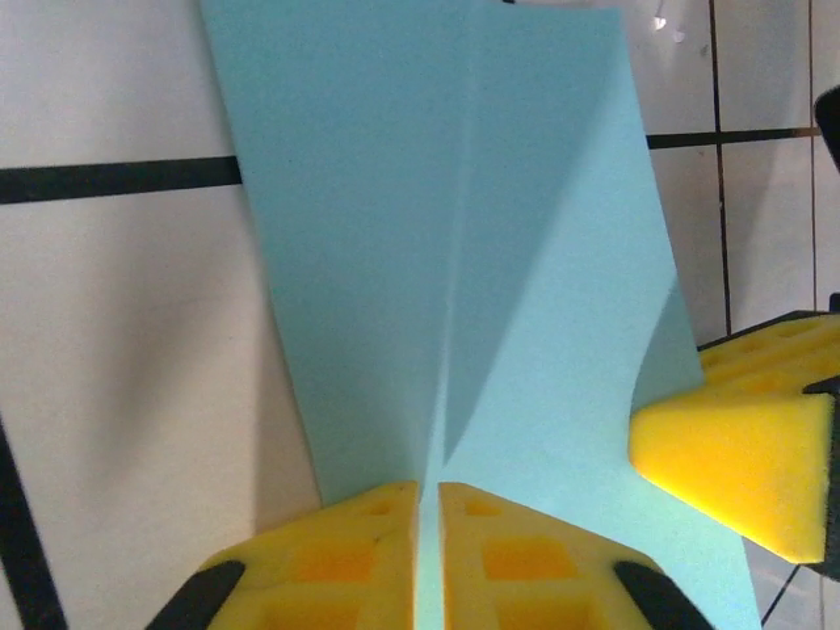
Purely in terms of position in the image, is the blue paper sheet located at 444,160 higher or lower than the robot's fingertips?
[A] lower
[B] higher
[B]
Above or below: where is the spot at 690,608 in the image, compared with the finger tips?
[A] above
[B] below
[B]
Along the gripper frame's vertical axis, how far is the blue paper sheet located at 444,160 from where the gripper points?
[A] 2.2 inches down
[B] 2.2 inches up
[B]
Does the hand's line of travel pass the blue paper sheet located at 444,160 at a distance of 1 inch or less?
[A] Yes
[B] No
[B]
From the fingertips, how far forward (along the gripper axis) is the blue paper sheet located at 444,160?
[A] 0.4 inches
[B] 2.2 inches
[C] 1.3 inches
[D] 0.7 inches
[C]
